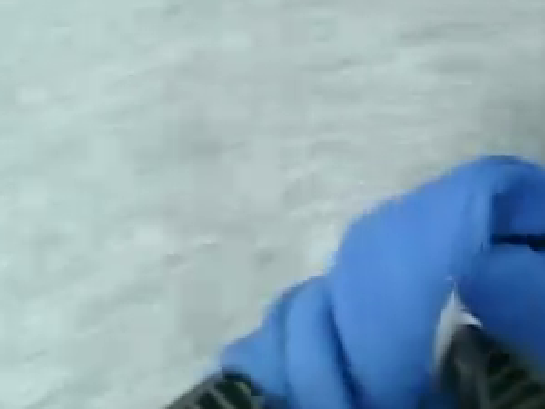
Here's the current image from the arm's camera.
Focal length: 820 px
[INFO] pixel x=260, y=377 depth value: 0.12 m.
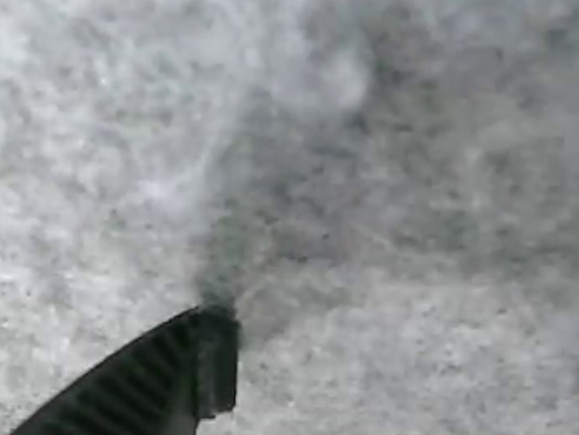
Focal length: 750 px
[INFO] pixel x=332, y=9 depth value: 0.09 m.
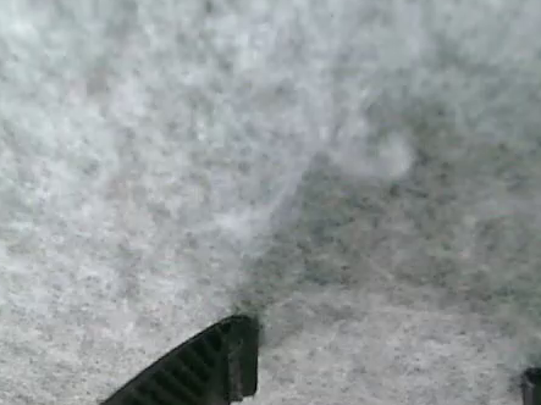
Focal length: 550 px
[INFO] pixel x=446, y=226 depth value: 0.10 m.
